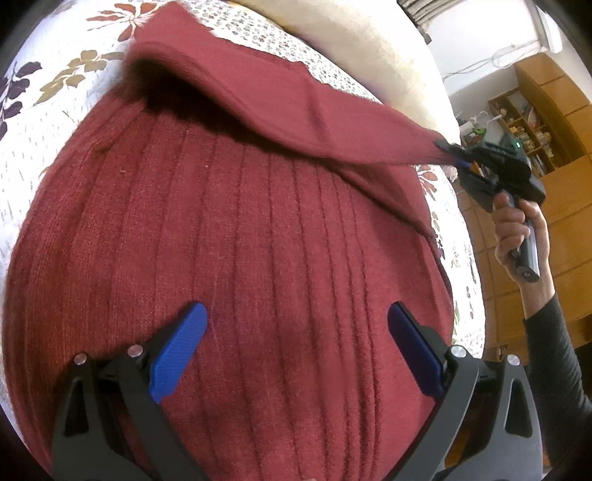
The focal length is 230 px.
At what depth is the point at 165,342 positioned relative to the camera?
6.8 centimetres

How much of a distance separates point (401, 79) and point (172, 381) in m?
0.737

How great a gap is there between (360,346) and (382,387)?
45 millimetres

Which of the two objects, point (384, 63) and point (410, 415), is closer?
point (410, 415)

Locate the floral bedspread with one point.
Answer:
[56,85]

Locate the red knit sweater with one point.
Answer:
[259, 241]

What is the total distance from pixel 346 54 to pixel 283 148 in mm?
480

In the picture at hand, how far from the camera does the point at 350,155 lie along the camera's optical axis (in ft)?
0.662

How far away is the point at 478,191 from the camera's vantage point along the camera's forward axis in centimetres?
26.3

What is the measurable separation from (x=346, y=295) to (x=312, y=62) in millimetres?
424

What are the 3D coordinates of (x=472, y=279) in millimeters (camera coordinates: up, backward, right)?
(-107, -519, 516)

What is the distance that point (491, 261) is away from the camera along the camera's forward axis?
4.233 ft

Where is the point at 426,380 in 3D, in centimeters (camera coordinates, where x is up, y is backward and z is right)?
(-5.2, -6.5, 4.9)

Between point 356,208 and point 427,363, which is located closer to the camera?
point 427,363

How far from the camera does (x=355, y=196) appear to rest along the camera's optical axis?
0.212 m

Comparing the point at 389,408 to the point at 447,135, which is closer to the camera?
the point at 389,408

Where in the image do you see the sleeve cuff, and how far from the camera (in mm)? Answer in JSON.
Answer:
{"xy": [426, 152], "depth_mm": 240}

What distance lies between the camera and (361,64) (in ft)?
1.431

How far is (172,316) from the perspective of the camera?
0.284 feet

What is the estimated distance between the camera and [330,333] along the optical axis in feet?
0.428
